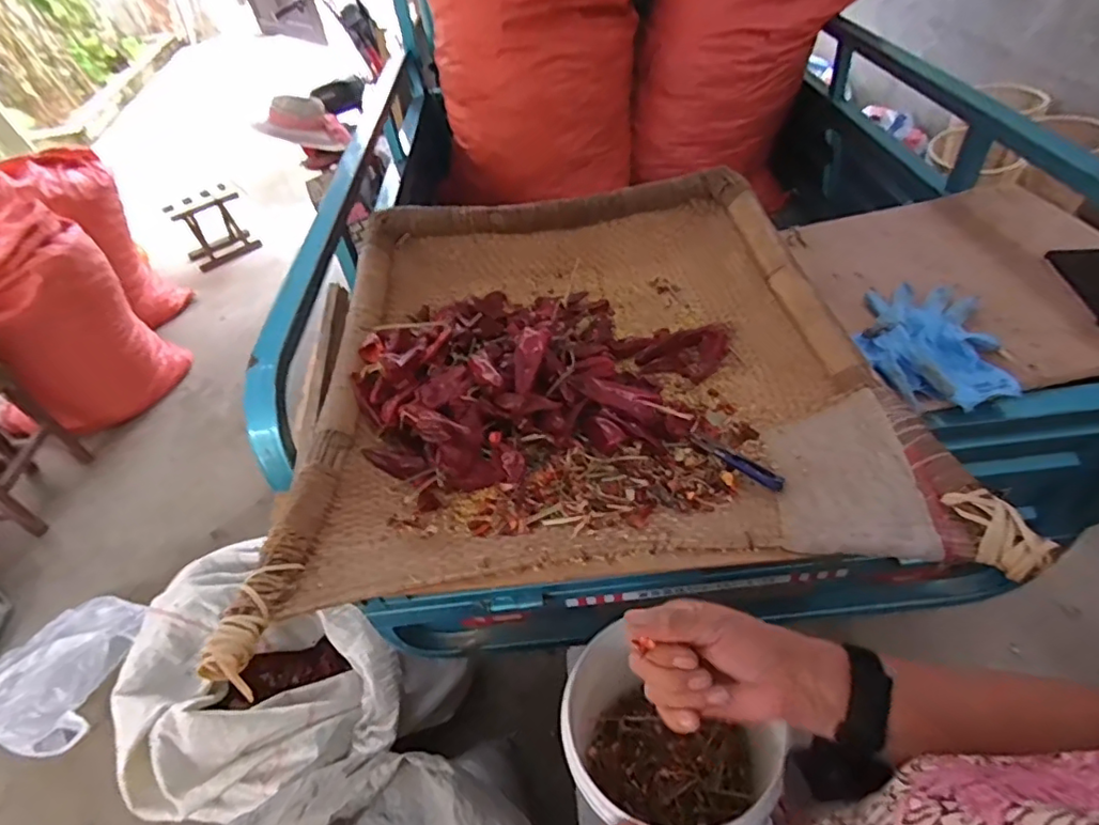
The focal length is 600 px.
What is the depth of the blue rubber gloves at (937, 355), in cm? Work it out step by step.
Edges: (855, 343), (999, 343)
True size: about 18.6 cm
Size in the image = 999 - 855 = 144 px
Distance = focal length * true size / size in the image = 600 * 18.6 / 144 = 77.5 cm
